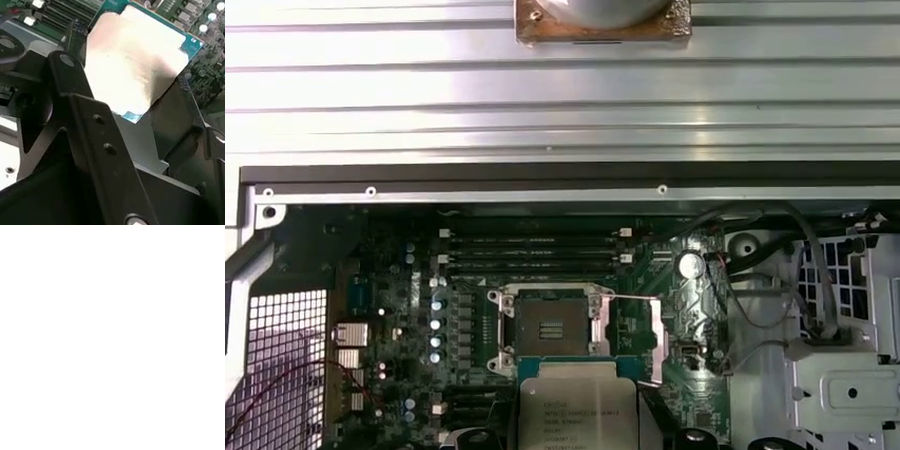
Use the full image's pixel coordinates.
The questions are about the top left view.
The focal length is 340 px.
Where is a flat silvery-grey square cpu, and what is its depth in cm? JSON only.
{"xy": [134, 68], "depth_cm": 14.9}
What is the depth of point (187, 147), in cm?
12.6
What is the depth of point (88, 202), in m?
0.07
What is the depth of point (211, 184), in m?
0.09
